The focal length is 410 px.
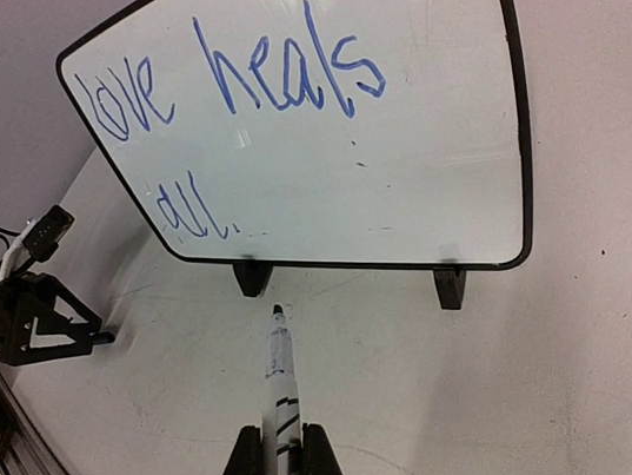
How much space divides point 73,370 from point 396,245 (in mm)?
375

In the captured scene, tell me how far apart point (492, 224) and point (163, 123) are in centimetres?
21.5

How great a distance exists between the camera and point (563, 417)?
18.8cm

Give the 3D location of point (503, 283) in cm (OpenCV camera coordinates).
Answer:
(12.3, 3.0, 24.6)

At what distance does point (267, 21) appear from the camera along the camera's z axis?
17.7 cm

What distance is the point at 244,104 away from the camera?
217 millimetres

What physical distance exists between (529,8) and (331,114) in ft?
1.118

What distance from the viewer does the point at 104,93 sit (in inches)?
9.67

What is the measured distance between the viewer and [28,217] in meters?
0.589

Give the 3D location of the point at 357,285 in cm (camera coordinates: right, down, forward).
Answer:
(3.0, 3.5, 29.3)

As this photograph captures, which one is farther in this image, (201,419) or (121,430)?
(121,430)

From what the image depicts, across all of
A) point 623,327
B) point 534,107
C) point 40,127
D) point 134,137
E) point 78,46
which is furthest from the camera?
point 40,127

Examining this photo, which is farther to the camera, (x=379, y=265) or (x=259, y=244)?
(x=259, y=244)

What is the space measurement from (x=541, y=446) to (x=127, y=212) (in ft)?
1.647

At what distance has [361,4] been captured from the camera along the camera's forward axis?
6.18 inches

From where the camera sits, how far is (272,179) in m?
0.250

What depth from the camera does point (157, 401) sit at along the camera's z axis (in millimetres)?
313

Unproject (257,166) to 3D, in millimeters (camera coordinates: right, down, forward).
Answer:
(-36, -44, 247)

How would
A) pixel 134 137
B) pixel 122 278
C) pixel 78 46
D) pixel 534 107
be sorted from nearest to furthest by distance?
pixel 78 46 → pixel 134 137 → pixel 534 107 → pixel 122 278

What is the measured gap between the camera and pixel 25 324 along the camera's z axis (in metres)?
0.281

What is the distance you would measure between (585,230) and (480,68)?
0.492ft

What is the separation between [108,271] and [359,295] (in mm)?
316

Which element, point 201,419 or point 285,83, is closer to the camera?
point 285,83
